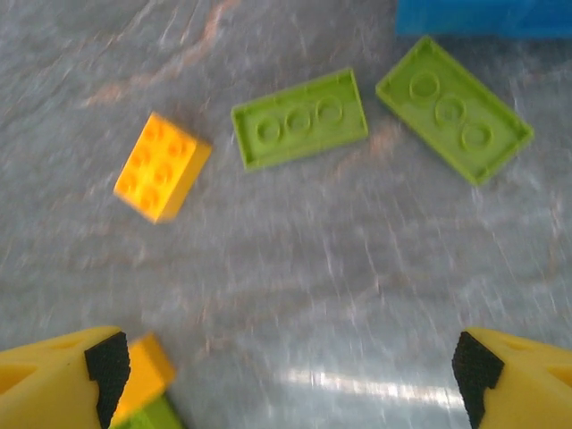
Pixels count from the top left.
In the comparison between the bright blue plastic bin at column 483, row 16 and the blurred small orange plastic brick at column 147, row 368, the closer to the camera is the bright blue plastic bin.
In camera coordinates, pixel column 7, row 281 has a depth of 24.3 cm.
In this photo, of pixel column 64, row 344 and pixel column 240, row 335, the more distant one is pixel column 240, row 335.
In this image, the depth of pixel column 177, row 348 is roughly 21.3 cm.
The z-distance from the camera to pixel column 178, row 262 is 20.8 cm.
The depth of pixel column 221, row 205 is 19.9 cm.
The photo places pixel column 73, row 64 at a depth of 21.6 cm.
